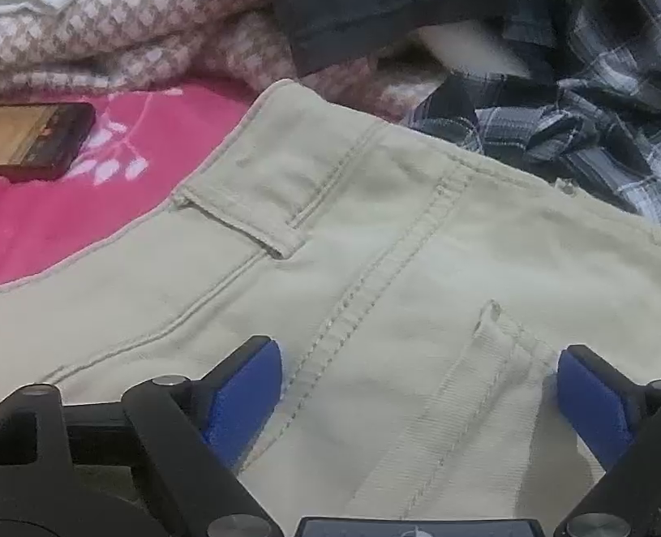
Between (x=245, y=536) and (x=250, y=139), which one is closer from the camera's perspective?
(x=245, y=536)

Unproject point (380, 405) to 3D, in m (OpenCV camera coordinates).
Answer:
(0.012, 0.034, 0.150)

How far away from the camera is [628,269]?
0.179m

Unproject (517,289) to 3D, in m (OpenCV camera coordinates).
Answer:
(0.055, 0.007, 0.175)

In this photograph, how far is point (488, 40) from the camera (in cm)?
34.6

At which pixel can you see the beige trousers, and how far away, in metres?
[418,263], 0.184 metres

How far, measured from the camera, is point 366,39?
0.311 metres

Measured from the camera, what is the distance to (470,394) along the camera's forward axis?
0.150 meters

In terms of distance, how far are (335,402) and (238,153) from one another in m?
0.096

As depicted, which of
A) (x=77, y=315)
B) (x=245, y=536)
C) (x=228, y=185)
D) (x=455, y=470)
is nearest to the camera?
(x=245, y=536)

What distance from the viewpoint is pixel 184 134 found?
31.0cm

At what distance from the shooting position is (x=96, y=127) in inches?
12.55

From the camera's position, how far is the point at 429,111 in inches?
9.99

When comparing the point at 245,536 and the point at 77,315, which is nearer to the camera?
the point at 245,536

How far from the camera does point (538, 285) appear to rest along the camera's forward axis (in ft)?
0.577

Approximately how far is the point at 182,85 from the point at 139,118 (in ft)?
0.158

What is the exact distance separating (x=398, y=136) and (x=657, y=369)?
11.7 cm

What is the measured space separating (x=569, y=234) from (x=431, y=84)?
19.1 centimetres
